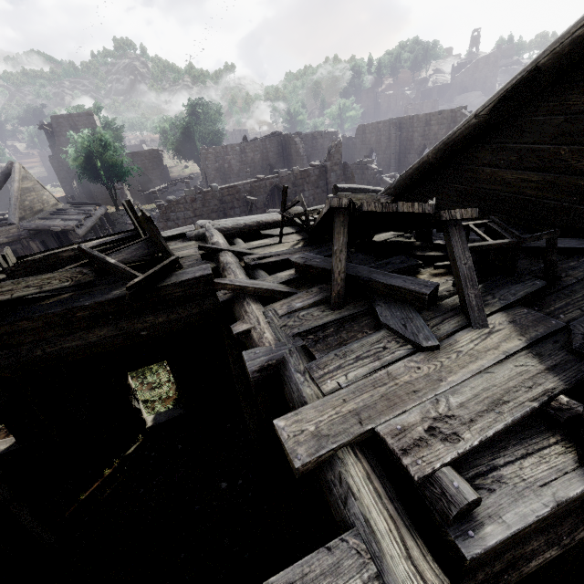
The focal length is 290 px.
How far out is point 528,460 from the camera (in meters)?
1.76

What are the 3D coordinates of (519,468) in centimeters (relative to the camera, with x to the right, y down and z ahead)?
(135, 105, 173)

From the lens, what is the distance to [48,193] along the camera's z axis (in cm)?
2112

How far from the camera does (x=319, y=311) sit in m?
3.22

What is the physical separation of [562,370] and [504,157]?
402 centimetres

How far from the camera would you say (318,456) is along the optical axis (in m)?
1.83

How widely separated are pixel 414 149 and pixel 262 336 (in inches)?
1379

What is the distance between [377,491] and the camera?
1.68 metres

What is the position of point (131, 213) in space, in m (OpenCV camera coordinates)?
(-3.08, -1.50, 5.61)

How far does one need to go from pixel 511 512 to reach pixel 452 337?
126 cm

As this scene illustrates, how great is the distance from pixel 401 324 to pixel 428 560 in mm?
1664

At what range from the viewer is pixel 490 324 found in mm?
2584

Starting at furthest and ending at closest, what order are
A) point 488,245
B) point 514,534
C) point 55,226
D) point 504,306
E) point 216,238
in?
point 55,226 > point 216,238 > point 488,245 > point 504,306 > point 514,534

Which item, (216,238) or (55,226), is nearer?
(216,238)

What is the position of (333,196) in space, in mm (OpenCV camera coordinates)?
(1382, -3174, 9719)

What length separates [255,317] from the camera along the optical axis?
3242 millimetres

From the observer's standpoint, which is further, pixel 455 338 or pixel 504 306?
pixel 504 306

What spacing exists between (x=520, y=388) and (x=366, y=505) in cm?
135

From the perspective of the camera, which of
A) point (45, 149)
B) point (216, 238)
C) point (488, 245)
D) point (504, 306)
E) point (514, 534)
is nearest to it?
point (514, 534)

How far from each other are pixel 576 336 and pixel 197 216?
1788cm

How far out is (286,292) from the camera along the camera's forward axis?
365cm

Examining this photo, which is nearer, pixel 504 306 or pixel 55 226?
pixel 504 306

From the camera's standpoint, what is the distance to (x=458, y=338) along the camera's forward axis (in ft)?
8.18
